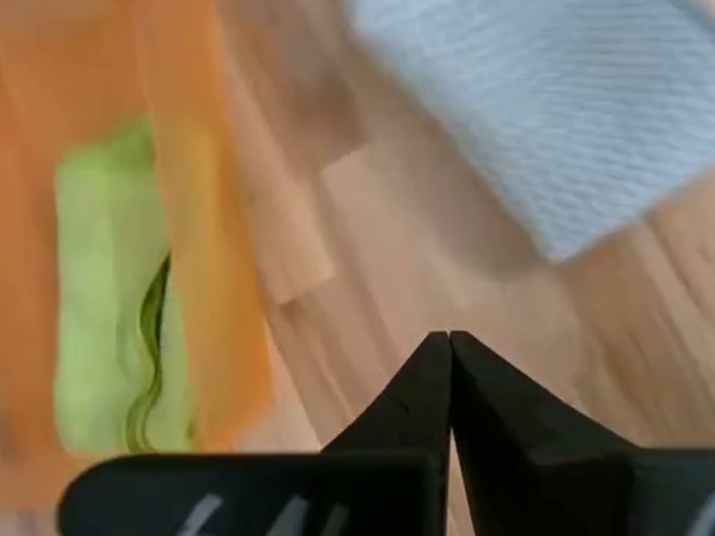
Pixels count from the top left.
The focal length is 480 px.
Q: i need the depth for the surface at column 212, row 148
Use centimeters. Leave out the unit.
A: 24.8
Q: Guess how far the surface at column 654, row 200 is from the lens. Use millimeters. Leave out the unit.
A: 173
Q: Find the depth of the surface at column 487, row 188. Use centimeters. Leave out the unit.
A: 21.4
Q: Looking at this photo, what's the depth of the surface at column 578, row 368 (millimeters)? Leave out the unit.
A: 198
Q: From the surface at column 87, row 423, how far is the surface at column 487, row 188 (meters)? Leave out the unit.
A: 0.229
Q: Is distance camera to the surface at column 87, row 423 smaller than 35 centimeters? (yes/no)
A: yes
